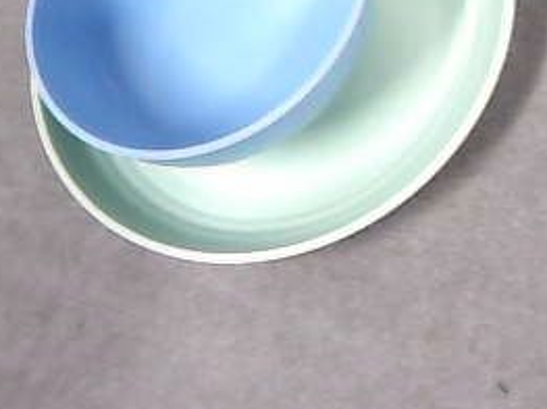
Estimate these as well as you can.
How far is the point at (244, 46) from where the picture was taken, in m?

The camera is 0.377 m from the point at (244, 46).

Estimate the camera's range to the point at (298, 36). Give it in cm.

I'd estimate 36.8 cm.

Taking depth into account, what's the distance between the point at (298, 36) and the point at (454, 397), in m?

Best guess: 0.146 m.

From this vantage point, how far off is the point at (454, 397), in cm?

About 32.4 cm from the camera.

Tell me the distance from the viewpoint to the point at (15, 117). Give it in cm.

41.6 cm or so.

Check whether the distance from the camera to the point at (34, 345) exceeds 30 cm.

yes

